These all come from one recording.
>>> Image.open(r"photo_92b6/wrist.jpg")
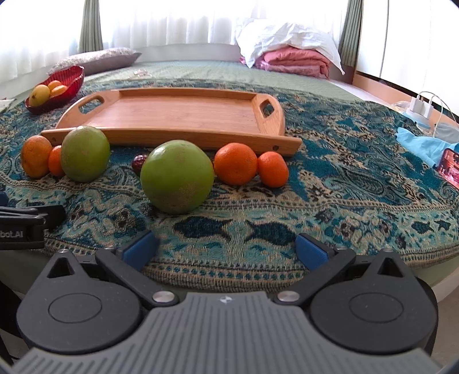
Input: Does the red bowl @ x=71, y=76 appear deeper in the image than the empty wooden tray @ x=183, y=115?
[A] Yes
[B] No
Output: [A] Yes
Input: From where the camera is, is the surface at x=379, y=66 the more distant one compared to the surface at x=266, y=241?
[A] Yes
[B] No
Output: [A] Yes
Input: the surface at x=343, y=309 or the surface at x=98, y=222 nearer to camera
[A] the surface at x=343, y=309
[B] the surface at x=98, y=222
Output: [A] the surface at x=343, y=309
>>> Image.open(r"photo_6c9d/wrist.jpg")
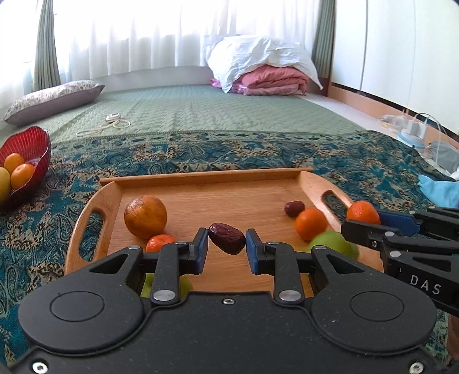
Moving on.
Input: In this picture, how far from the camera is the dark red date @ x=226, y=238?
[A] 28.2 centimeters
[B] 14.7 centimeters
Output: [B] 14.7 centimeters
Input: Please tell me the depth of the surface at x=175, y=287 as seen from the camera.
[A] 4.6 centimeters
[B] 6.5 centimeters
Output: [B] 6.5 centimeters
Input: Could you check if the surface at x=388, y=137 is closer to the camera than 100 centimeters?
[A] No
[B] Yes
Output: [B] Yes
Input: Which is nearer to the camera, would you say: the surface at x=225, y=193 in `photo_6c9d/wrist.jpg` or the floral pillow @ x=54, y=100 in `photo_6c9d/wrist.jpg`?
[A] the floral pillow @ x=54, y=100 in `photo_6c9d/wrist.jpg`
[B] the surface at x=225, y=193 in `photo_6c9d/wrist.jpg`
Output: [B] the surface at x=225, y=193 in `photo_6c9d/wrist.jpg`
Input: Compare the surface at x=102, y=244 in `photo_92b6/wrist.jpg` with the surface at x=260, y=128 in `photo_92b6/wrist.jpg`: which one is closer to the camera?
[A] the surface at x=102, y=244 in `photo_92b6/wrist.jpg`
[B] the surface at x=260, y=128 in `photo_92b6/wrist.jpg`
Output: [A] the surface at x=102, y=244 in `photo_92b6/wrist.jpg`
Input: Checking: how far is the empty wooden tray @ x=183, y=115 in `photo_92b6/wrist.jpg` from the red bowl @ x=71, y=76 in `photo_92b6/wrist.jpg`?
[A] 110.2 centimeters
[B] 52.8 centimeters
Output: [B] 52.8 centimeters
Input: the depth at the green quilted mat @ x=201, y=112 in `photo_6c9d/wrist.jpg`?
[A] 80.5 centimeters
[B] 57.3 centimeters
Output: [A] 80.5 centimeters
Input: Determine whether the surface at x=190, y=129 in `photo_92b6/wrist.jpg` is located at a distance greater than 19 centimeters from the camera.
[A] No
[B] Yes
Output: [B] Yes
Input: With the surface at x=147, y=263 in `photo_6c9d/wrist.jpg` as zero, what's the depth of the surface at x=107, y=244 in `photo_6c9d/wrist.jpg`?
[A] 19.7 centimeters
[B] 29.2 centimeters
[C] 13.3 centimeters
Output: [C] 13.3 centimeters
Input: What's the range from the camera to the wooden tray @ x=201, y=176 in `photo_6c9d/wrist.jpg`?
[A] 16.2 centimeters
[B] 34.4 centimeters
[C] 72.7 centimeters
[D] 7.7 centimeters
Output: [B] 34.4 centimeters
